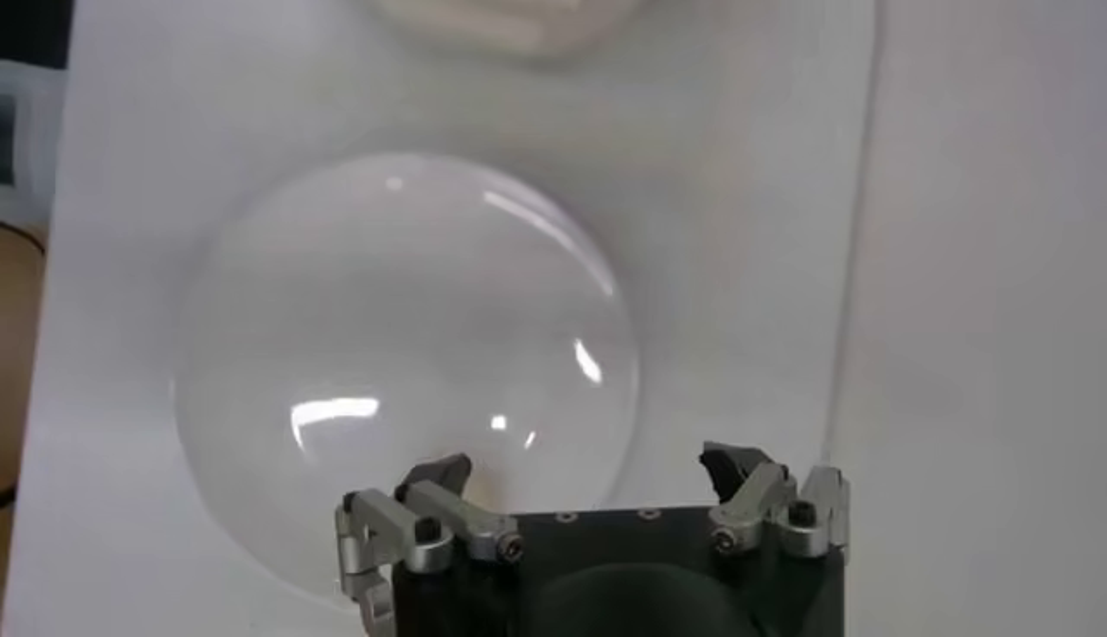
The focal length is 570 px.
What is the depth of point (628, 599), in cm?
12.6
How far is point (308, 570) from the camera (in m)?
0.382
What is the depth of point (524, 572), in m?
0.139
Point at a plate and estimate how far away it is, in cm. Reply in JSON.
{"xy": [407, 366], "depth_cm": 39.5}
